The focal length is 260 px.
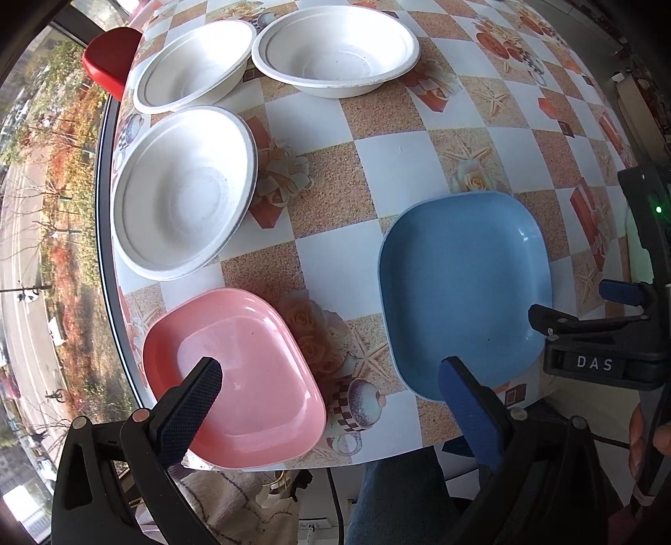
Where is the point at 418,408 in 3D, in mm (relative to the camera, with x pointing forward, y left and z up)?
(182, -72, -98)

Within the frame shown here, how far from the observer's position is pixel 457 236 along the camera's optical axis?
17.4 cm

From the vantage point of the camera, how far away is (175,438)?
6.2cm

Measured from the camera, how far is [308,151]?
0.596ft

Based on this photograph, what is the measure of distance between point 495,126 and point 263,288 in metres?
0.248

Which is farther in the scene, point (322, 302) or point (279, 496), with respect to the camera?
point (279, 496)

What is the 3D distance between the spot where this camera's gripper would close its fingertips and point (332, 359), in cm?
5.9

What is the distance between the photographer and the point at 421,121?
0.566 ft

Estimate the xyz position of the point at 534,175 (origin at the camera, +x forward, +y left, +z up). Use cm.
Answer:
(16.3, -18.6, 10.0)

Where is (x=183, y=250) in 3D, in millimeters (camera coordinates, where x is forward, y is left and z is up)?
(176, 113, 28)

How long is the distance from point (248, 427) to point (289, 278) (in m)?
0.134

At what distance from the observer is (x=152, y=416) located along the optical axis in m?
0.061

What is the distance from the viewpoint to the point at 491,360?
0.560 ft

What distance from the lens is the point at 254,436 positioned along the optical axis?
0.189 metres

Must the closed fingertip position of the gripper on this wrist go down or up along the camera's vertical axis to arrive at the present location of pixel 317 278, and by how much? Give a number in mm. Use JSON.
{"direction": "up", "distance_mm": 40}

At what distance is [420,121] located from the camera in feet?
0.566

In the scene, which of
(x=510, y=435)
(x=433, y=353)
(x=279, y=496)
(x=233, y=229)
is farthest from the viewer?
(x=279, y=496)

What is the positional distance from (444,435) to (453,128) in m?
0.263

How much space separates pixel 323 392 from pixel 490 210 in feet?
0.633

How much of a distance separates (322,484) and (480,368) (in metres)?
0.856

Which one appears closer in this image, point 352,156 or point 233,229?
point 233,229

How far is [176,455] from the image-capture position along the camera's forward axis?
6.0cm

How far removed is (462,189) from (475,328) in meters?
0.108

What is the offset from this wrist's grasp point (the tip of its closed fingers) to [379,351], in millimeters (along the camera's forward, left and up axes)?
(53, -37, -13)

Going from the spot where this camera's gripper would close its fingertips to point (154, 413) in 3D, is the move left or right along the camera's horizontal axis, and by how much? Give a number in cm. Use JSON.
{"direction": "left", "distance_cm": 5.7}

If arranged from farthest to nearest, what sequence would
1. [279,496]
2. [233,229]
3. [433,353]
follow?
1. [279,496]
2. [433,353]
3. [233,229]
